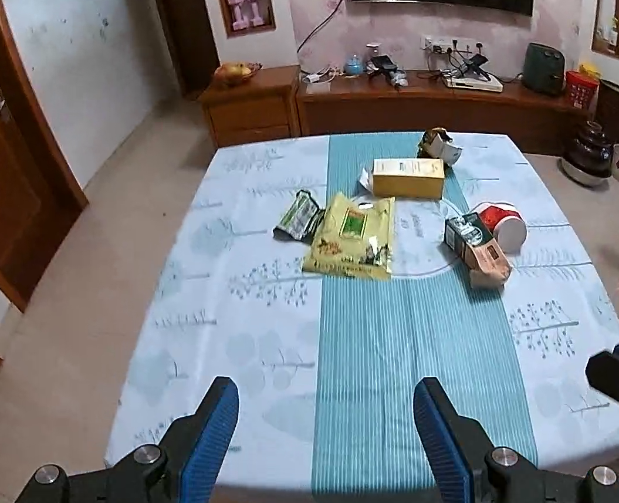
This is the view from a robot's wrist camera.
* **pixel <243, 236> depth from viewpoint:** 53.6 centimeters
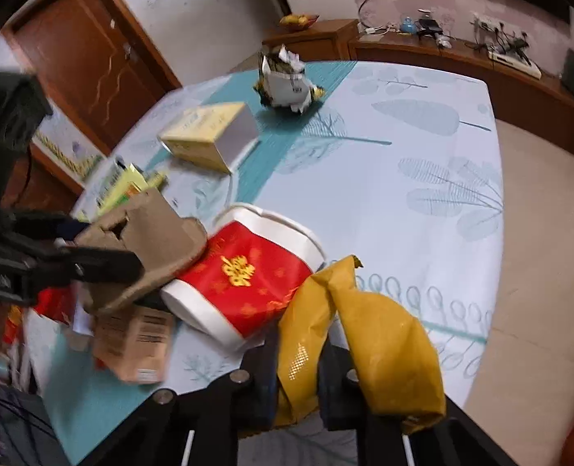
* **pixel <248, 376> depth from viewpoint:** 7.1 centimeters
